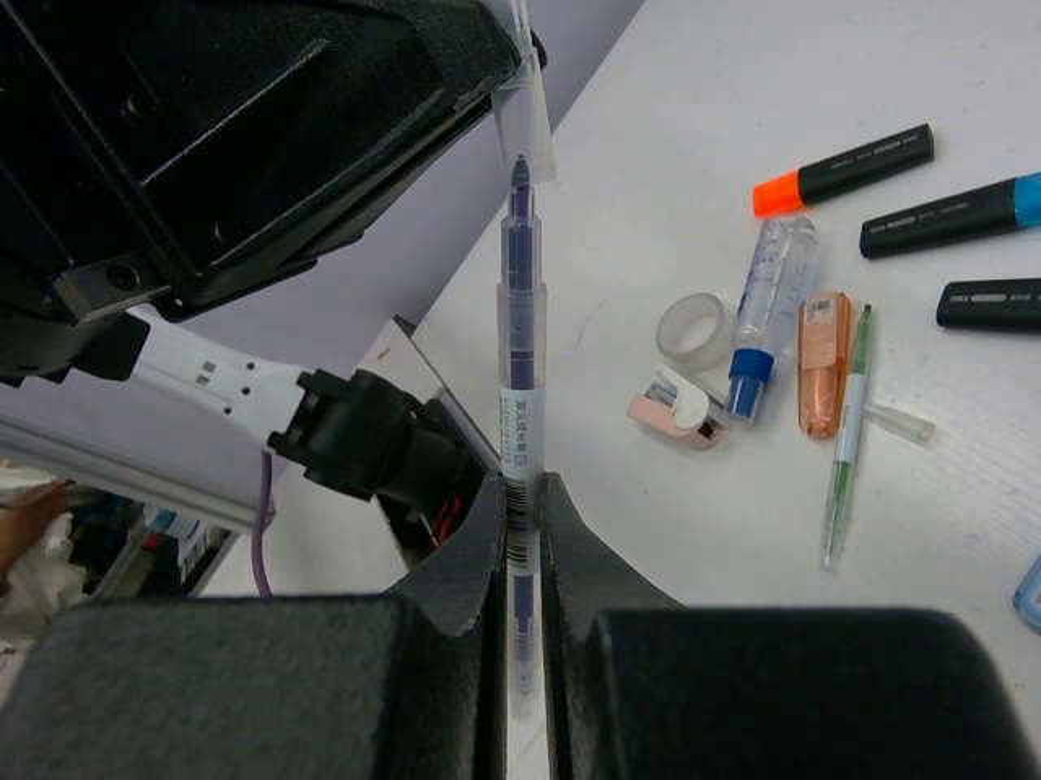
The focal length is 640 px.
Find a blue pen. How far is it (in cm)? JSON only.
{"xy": [1006, 207], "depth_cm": 30.3}
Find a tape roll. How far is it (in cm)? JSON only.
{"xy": [688, 353], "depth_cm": 40.3}
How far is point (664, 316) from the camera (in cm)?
42.9
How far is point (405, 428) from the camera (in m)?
0.48
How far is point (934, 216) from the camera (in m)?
0.33
